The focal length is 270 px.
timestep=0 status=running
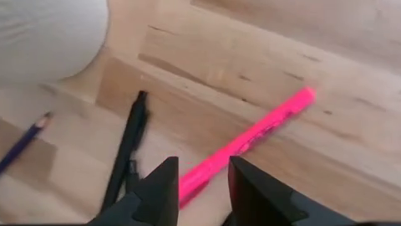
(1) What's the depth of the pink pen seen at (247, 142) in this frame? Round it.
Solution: 0.18 metres
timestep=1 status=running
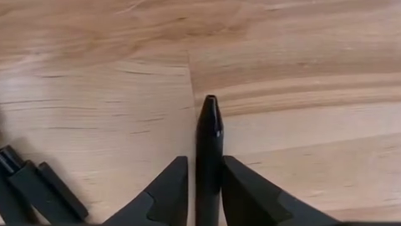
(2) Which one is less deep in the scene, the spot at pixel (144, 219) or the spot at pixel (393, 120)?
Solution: the spot at pixel (144, 219)
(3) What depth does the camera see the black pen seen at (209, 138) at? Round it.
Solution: 0.10 metres
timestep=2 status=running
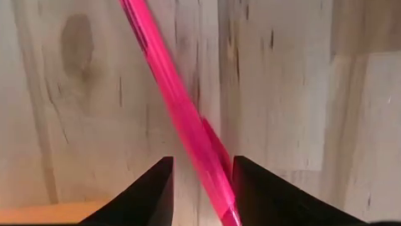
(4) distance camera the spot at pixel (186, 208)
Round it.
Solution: 0.13 metres
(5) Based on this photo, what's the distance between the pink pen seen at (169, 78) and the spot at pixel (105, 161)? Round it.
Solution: 0.05 metres
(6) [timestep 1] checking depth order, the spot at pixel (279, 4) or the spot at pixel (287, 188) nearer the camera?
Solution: the spot at pixel (279, 4)
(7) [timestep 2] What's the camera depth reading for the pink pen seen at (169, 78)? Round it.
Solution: 0.12 metres
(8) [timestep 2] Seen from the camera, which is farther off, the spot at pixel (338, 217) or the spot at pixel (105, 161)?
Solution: the spot at pixel (105, 161)
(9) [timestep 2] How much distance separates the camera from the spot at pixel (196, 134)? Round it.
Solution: 0.12 metres
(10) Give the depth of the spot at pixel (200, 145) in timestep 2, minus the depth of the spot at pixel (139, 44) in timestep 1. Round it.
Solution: 0.03 metres
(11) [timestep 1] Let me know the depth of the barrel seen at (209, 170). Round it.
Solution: 0.10 metres
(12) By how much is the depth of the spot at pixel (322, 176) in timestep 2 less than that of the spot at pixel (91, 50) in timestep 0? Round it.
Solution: 0.06 metres
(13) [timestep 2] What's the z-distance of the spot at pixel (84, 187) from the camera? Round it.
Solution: 0.14 metres
